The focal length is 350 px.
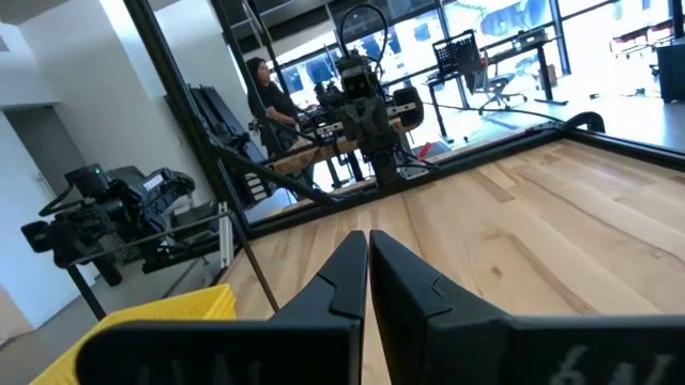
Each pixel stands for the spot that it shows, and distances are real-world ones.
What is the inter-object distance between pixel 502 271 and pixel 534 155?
14.30 inches

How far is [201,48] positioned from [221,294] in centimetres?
382.6

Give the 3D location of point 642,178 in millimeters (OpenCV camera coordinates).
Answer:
(391, -20, 446)

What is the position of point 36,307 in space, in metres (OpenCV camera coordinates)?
(-2.877, 1.078, 3.243)

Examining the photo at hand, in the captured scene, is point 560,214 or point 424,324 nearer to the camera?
point 424,324

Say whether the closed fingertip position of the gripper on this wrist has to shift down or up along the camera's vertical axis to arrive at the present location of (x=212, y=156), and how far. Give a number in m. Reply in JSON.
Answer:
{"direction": "up", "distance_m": 0.099}

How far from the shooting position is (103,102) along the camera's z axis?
12.174ft

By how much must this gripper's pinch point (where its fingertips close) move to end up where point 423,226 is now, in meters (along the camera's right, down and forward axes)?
(0.118, 0.033, 0.438)

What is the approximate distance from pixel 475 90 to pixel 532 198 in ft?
10.382

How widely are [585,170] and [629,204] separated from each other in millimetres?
129

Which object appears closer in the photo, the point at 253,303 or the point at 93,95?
the point at 253,303

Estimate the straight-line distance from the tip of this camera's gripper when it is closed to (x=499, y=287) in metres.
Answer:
0.302

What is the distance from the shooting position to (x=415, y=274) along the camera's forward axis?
0.248 ft

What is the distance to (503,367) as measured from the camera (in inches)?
1.52

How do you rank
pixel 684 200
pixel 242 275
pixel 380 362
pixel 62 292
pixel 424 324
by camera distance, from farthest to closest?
pixel 62 292 > pixel 242 275 > pixel 684 200 > pixel 380 362 > pixel 424 324

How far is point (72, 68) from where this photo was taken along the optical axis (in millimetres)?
3624

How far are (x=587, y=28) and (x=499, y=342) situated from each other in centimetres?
429.3

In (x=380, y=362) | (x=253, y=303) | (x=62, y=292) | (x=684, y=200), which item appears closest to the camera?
(x=380, y=362)

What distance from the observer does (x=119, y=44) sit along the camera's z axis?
3572mm

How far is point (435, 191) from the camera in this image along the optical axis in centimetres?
67.8

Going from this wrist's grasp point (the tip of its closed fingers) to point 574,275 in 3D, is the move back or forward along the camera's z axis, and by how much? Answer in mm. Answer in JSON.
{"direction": "forward", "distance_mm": 226}

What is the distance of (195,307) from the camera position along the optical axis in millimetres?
334

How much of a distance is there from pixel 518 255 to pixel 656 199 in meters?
0.175

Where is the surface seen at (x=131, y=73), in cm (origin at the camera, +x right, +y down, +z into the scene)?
(-223.1, -127.3, 364.3)

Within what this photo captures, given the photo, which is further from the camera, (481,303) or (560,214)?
(560,214)

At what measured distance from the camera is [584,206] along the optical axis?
432 mm

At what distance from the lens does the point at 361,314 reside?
0.060 metres
